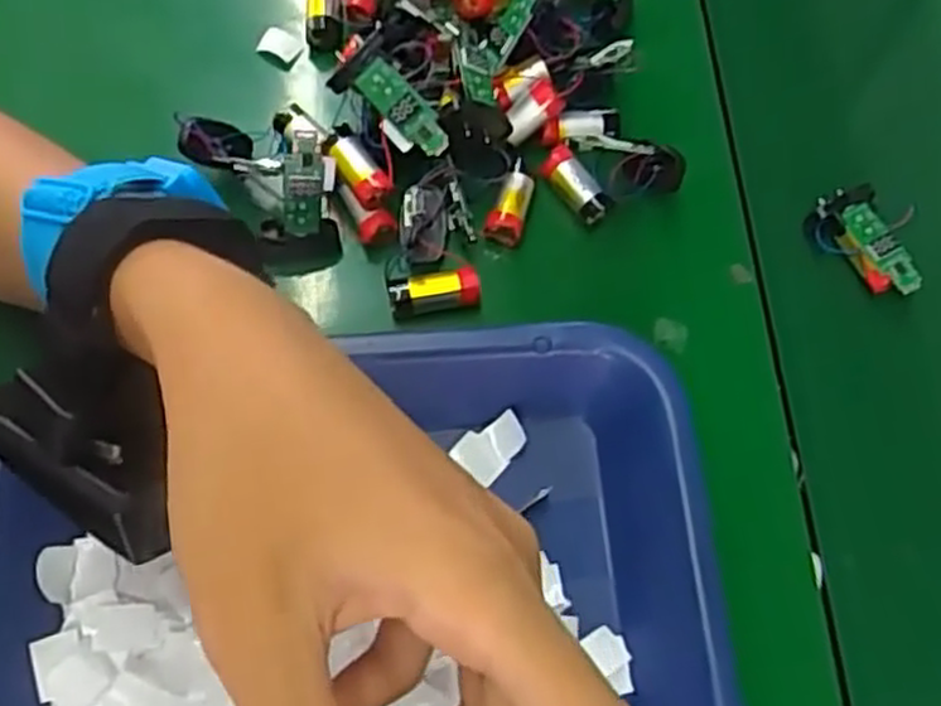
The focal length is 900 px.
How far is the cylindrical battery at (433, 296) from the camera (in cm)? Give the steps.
Edge pixels: (389, 302), (480, 284)
Physical size ≈ 3.8 cm
Size in pixels = √((480 − 389)² + (302 − 284)²) = 93 px
Depth = focal length × physical size / size in pixels = 900 × 3.8 / 93 = 36.8 cm
